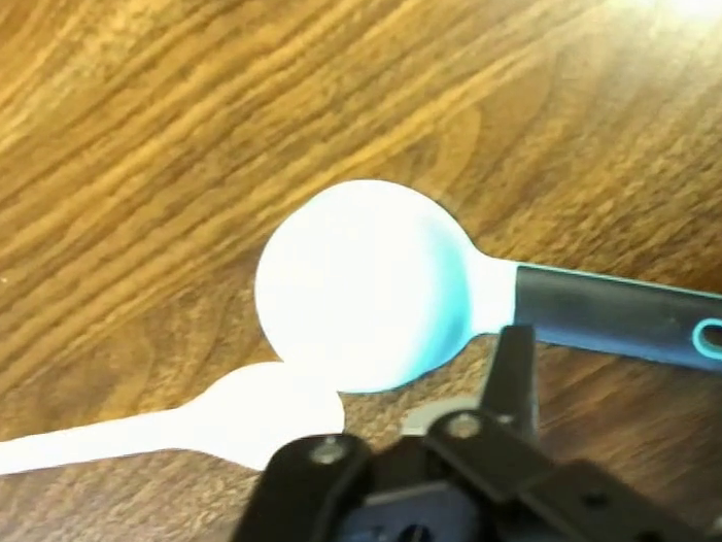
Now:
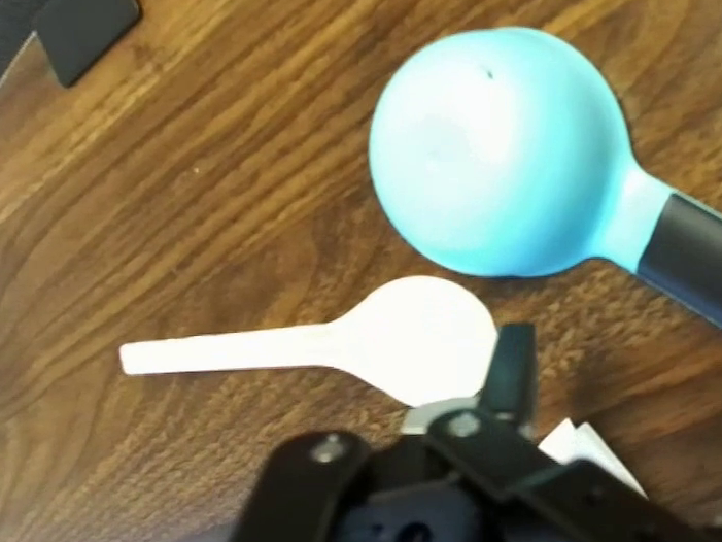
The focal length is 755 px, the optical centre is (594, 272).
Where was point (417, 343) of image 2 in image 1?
[268, 419]
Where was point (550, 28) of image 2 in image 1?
[363, 155]
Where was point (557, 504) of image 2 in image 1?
on the gripper
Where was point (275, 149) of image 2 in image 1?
[95, 258]
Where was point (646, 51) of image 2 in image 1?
[445, 174]
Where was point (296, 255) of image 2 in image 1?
[130, 351]
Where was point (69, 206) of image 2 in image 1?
out of view
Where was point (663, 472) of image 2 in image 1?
hidden
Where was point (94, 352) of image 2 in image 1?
out of view
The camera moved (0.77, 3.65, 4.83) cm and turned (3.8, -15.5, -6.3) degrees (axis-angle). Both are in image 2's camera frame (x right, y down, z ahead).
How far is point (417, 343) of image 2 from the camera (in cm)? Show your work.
Match in image 1: (268, 419)
Lens distortion: small
With the camera's turn undone = (268, 419) rotated by (-3.8, 15.5, 6.3) degrees = (471, 435)
Parallax in y = 435 − 343 = 92 px
Pixels from centre = 435 − 272 = 163 px
Depth = (focal length × move down − pixels from centre × move ahead) ÷ parallax = (755 × 3.65 − 163 × 4.83) ÷ 92 = (2755.75 − 787.29) ÷ 92 = 1968.46 ÷ 92 = 21.4 cm
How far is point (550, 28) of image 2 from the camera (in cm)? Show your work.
Match in image 1: (363, 155)
Lens distortion: small
With the camera's turn undone = (363, 155) rotated by (-3.8, 15.5, 6.3) degrees = (585, 197)
Parallax in y = 197 − 28 = 169 px
Pixels from centre = 197 − 272 = -75 px
Depth = (focal length × move down − pixels from centre × move ahead) ÷ parallax = (755 × 3.65 − (-75) × 4.83) ÷ 169 = (2755.75 − (-362.25)) ÷ 169 = 3118 ÷ 169 = 18.4 cm
